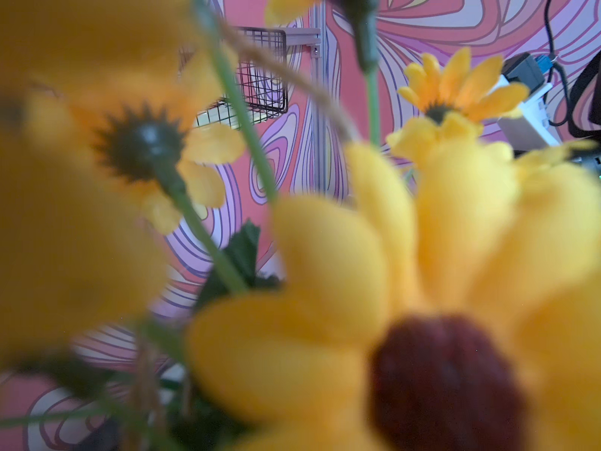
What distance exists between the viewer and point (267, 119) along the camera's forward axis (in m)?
0.600

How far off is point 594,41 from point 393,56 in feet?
1.182

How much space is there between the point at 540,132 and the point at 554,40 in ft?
1.440

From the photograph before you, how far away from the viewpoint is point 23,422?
32.2cm

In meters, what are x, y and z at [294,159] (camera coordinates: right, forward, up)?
(-0.015, 0.733, 0.179)

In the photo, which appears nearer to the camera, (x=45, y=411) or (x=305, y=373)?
(x=305, y=373)

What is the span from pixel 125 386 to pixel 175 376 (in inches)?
0.62

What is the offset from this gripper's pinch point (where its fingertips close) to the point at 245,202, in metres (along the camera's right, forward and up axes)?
(-0.134, 0.506, 0.101)

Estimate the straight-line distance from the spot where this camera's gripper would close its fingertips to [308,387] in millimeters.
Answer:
40

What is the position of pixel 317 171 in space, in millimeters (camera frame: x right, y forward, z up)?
(60, 867, 175)

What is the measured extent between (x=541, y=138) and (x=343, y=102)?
0.566 meters

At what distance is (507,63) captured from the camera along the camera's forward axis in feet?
0.721

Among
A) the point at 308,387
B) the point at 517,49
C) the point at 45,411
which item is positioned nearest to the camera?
the point at 308,387

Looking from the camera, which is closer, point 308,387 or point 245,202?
point 308,387

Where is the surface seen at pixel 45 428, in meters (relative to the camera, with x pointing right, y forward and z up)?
(-0.327, 0.342, -0.244)

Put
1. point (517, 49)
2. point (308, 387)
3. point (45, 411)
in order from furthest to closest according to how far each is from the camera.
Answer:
1. point (517, 49)
2. point (45, 411)
3. point (308, 387)

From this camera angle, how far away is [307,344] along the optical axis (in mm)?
61

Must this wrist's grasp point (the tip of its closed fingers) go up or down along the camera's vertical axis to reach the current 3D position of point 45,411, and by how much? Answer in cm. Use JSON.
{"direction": "down", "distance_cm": 17.3}

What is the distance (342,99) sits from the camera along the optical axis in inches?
28.10

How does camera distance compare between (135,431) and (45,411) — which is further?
(45,411)

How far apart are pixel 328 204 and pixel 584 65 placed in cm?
71.5

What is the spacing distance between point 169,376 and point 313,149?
80.0 centimetres

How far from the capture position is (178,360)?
6.6 centimetres

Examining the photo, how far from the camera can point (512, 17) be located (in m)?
0.473

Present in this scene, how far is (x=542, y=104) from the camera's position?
222 mm

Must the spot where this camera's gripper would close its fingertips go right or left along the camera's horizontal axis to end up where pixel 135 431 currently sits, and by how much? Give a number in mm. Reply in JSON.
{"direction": "left", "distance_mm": 50}

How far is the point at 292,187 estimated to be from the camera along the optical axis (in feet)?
2.494
